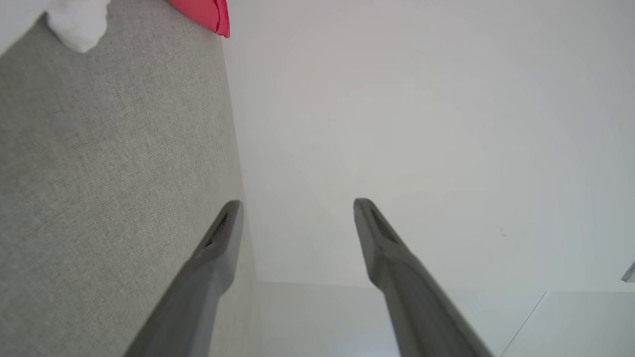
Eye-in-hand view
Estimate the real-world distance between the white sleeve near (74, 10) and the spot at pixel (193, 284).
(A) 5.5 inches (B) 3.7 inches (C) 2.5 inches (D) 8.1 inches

A

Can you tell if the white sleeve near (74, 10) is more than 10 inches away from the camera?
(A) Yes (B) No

B

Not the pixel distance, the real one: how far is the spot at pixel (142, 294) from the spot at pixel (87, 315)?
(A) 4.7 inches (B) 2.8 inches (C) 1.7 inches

C

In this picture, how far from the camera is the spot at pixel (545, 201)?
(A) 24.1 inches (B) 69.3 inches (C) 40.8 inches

A

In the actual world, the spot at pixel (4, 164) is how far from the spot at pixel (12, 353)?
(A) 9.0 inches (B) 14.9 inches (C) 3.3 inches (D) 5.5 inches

C

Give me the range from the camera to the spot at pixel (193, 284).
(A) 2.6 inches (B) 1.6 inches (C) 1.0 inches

A

